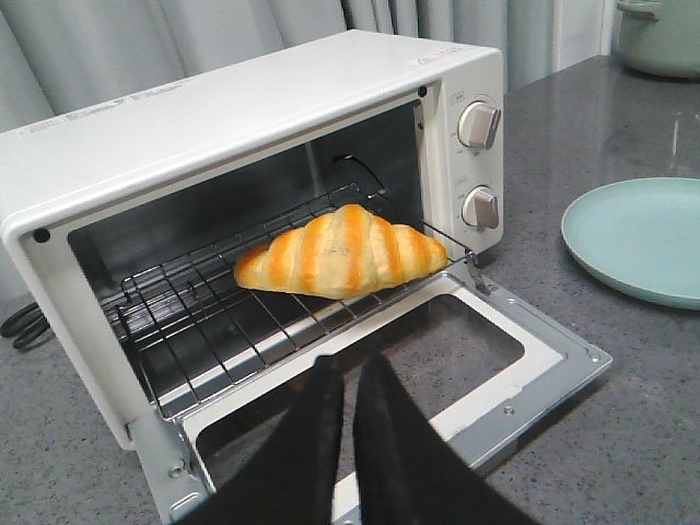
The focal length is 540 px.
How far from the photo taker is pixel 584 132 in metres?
0.739

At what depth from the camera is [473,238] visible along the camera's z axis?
1.566 feet

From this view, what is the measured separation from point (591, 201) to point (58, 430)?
0.522 m

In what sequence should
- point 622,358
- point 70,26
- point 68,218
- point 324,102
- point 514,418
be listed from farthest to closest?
point 70,26 → point 622,358 → point 324,102 → point 514,418 → point 68,218

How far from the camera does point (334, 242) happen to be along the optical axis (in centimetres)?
37.4

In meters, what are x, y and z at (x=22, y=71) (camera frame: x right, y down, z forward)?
(-0.325, -0.167, 0.539)

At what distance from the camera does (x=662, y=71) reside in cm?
84.4

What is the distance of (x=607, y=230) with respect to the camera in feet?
1.735

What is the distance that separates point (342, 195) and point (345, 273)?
0.199m

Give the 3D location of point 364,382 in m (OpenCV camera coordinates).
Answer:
(0.003, 0.027, 0.101)

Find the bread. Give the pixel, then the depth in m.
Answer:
(340, 253), 0.370 m

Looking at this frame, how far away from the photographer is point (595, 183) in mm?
623

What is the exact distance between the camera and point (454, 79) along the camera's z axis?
15.59 inches

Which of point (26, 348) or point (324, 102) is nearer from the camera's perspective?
point (324, 102)

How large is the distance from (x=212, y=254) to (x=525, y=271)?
11.85 inches

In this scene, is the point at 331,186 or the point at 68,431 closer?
the point at 68,431

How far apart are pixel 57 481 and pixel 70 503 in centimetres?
2.5

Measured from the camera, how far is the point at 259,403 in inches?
16.36
